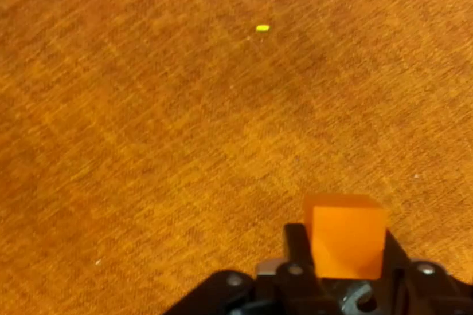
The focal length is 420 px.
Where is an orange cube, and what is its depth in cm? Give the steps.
Pixel: (345, 220)
Edge pixels: (309, 236), (384, 236)
Span in the image = 384 - 309 = 75 px
Actual span ≈ 2.7 cm
Depth = focal length × actual span / span in the image = 420 × 2.7 / 75 = 15.1 cm
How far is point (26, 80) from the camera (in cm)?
20.8
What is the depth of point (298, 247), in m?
0.145
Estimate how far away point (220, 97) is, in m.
0.224
